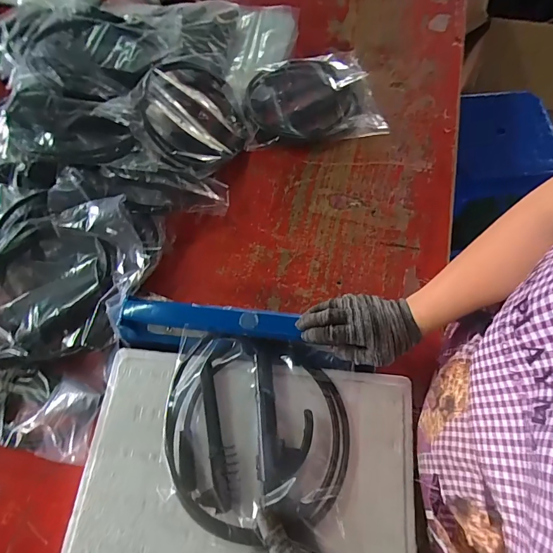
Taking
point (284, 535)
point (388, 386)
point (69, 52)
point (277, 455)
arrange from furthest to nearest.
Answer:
point (69, 52)
point (388, 386)
point (277, 455)
point (284, 535)

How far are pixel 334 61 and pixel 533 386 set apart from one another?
79.7 cm

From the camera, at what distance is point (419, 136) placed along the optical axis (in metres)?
0.779

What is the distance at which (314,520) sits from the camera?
1.463 ft

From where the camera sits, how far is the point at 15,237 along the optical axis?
0.629 m

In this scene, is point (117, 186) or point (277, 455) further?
point (117, 186)

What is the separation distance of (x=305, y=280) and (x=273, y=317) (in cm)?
16.5

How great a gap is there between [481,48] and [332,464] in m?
1.378

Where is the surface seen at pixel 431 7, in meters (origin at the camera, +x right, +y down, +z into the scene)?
(0.370, -0.644, 0.910)

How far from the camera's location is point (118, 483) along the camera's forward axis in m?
0.498

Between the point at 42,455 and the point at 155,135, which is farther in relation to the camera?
the point at 155,135

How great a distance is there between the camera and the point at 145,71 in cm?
75.0

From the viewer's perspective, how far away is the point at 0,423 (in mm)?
584

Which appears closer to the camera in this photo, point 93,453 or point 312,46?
point 93,453

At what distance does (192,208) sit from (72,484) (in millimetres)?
463

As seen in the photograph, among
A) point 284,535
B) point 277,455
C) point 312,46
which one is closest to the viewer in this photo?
point 284,535

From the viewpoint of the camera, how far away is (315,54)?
2.781ft

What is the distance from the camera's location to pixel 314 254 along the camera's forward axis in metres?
0.677

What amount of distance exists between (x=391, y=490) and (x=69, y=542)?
0.412 metres

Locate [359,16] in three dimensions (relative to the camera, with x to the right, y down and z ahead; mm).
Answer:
(197, -617, 902)

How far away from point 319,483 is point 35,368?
0.459 metres

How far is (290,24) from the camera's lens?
34.56 inches

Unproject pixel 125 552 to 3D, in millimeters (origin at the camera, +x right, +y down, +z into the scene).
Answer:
(-186, 339, 469)
